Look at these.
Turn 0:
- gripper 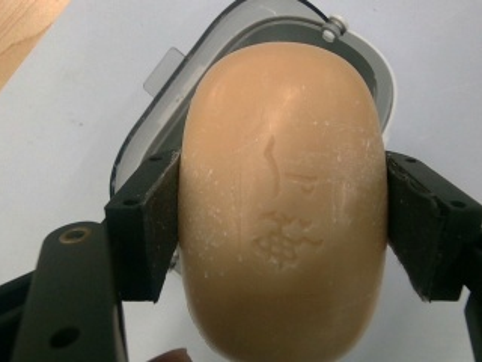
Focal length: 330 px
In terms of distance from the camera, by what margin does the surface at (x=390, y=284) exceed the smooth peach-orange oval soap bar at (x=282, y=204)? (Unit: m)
0.098
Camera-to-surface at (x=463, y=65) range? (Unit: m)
0.176
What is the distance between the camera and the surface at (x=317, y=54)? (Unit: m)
0.086
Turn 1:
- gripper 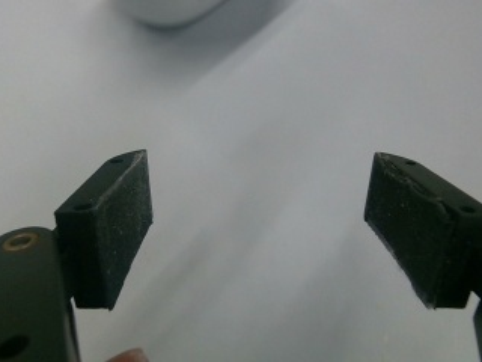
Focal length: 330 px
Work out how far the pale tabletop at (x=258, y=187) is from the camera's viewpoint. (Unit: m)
0.174
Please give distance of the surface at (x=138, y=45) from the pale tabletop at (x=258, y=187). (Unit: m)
0.116
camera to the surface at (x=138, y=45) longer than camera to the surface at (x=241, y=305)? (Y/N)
Y.
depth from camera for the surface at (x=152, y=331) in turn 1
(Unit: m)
0.147
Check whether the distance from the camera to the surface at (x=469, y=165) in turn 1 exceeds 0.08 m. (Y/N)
Y.
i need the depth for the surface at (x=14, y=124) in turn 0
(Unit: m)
0.204
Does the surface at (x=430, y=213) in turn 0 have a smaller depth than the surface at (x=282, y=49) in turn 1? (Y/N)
Y.
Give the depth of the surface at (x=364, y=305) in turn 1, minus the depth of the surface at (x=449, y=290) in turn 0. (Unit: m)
0.083
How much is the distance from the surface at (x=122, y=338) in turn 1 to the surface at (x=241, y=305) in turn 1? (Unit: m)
0.055
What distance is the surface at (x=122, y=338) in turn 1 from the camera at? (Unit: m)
0.145
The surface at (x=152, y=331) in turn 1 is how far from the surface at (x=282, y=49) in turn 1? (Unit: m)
0.175
